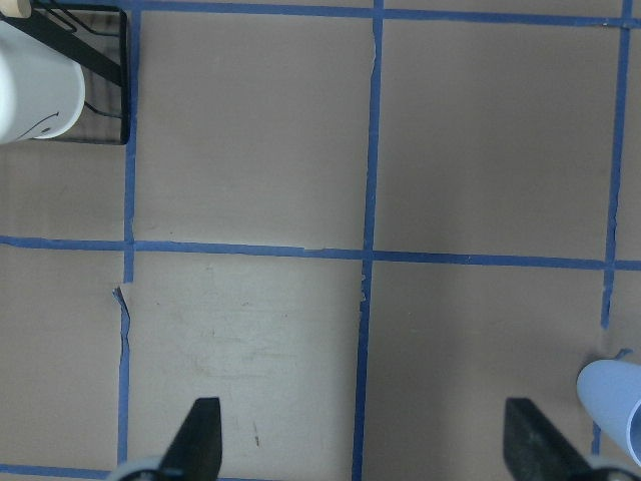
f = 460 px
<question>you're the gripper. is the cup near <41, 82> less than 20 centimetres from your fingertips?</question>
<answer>no</answer>
